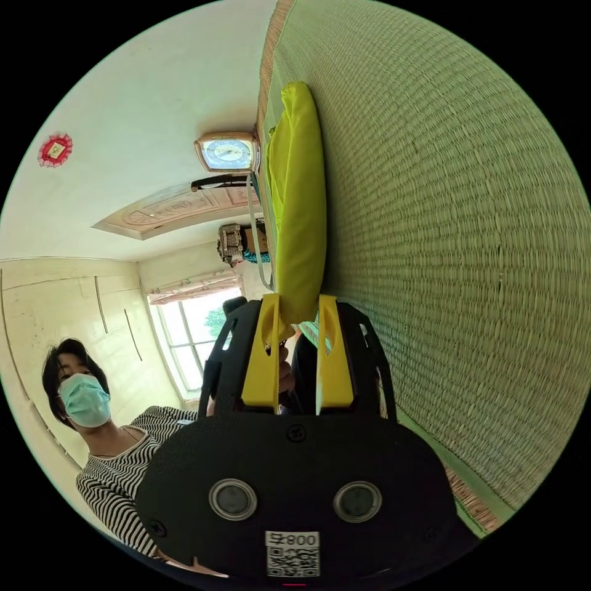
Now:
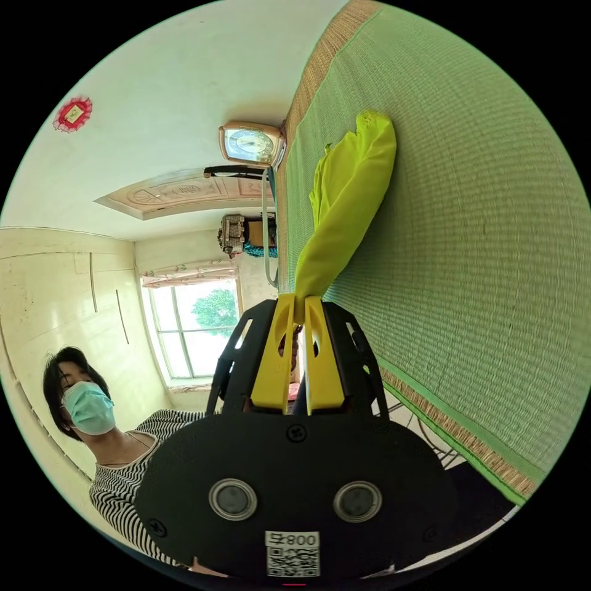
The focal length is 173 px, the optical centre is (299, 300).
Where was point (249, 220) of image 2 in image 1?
[245, 227]
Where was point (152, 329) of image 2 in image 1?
[164, 344]
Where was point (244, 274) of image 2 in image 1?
[248, 282]
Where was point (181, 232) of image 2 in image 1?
[182, 247]
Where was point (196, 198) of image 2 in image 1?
[190, 213]
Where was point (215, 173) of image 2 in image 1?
[202, 186]
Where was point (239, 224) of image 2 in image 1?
[236, 233]
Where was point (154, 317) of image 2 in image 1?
[165, 333]
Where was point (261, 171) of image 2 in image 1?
[245, 178]
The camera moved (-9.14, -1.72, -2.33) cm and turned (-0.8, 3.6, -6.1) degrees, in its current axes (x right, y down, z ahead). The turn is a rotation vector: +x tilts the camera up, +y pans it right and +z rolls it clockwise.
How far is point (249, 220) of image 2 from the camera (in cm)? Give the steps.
Same point in image 1: (245, 227)
Lens distortion: too large to triangulate
Estimated depth: about 241.7 cm
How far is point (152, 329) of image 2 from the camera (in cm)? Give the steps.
Same point in image 1: (164, 344)
Lens distortion: too large to triangulate
Estimated depth: about 298.2 cm
